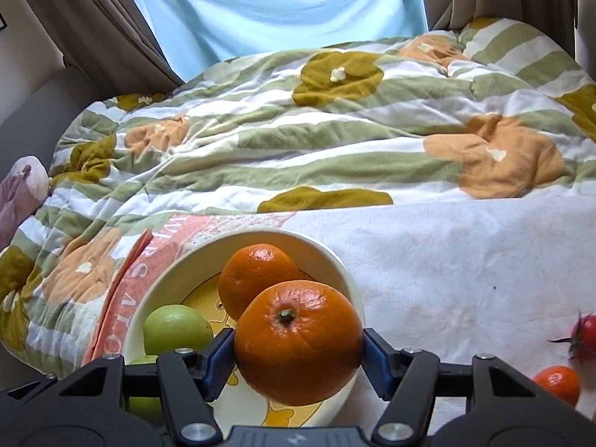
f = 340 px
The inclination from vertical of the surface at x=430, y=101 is 60 deg.
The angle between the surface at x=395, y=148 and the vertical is 88 deg.
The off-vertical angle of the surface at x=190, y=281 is 29 deg.
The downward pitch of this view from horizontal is 43 deg.
